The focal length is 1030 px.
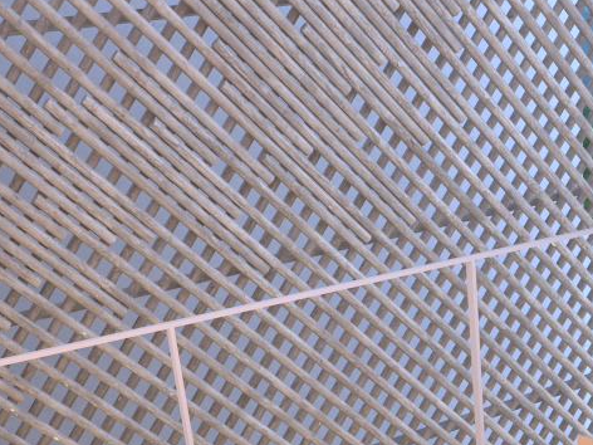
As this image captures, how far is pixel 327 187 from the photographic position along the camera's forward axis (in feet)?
12.0

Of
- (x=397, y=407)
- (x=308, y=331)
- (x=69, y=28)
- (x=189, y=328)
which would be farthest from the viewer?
(x=397, y=407)

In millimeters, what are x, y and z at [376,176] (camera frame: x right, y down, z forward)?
(270, -137, 3791)

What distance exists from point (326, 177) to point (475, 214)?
0.67m

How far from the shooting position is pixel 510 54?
4.16m

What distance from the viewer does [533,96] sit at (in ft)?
13.6

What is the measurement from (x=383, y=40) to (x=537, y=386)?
1.46m

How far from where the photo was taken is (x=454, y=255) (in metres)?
4.00

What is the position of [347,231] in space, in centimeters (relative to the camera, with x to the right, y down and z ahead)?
(17, 4, 371)

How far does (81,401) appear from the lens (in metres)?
4.52

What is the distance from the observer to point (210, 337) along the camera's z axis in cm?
344

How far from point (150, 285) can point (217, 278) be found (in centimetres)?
24

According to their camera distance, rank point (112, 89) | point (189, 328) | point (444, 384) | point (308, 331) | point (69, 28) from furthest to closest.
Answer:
point (112, 89) → point (444, 384) → point (308, 331) → point (189, 328) → point (69, 28)

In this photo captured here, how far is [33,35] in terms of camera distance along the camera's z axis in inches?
123

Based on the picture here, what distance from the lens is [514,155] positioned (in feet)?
13.7

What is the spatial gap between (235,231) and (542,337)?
57.1 inches

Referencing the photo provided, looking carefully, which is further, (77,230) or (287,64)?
(287,64)

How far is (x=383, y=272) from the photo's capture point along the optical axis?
381 cm

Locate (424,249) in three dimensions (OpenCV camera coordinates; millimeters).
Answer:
(456, 106, 3898)

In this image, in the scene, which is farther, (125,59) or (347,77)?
(347,77)

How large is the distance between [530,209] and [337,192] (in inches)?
34.9

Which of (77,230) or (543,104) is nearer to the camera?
(77,230)

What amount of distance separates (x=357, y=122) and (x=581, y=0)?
1131 millimetres
